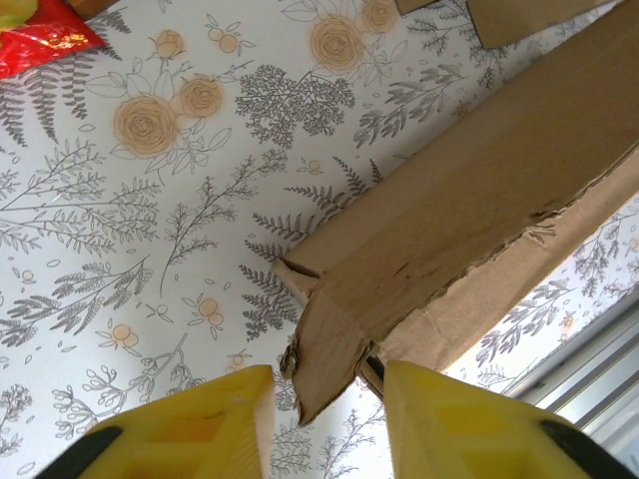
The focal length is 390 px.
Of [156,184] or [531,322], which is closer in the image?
[156,184]

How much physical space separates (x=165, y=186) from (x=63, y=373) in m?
0.139

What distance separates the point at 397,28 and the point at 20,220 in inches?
11.57

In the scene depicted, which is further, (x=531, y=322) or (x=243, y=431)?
(x=531, y=322)

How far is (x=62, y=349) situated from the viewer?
251mm

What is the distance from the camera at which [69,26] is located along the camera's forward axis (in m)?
0.232

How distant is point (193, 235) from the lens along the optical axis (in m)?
0.267

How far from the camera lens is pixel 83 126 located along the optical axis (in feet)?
0.820

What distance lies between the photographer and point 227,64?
0.268 meters

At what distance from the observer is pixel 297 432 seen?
0.286 meters

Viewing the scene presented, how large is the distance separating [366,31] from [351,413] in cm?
28.8

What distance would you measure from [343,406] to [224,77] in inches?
10.02

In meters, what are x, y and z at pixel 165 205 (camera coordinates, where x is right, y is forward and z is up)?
(-0.107, 0.262, 0.024)

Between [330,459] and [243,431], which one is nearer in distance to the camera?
[243,431]

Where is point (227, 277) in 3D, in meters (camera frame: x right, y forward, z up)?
(-0.067, 0.272, -0.026)

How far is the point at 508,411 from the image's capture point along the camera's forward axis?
67 mm

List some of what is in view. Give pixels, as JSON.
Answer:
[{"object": "box", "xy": [324, 344]}]

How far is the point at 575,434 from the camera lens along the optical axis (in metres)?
0.060
